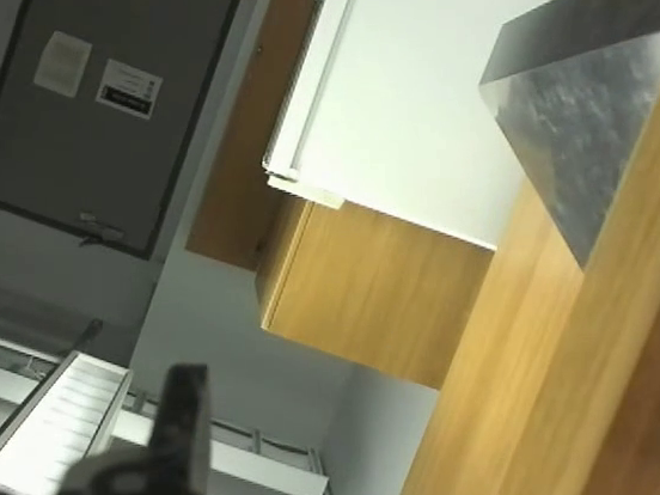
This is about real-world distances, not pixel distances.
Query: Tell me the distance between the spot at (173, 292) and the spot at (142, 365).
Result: 36 centimeters
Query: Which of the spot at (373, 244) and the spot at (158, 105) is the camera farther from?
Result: The spot at (158, 105)
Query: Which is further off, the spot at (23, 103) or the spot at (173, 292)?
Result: The spot at (23, 103)
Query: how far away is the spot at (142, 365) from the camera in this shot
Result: 395 centimeters
